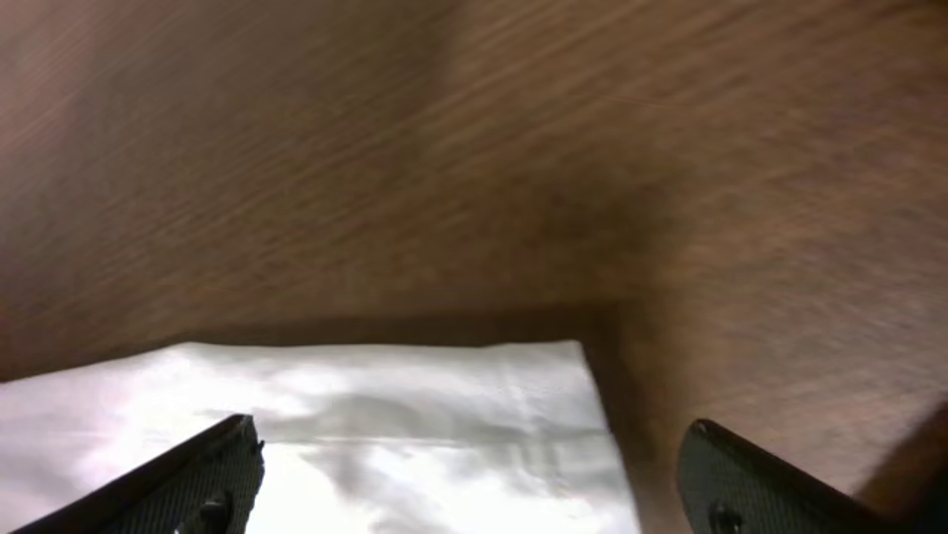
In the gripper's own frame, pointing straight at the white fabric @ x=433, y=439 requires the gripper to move down.
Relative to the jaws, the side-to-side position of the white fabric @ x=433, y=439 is 1.0 cm to the left.
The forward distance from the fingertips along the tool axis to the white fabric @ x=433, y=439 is 3.1 cm.
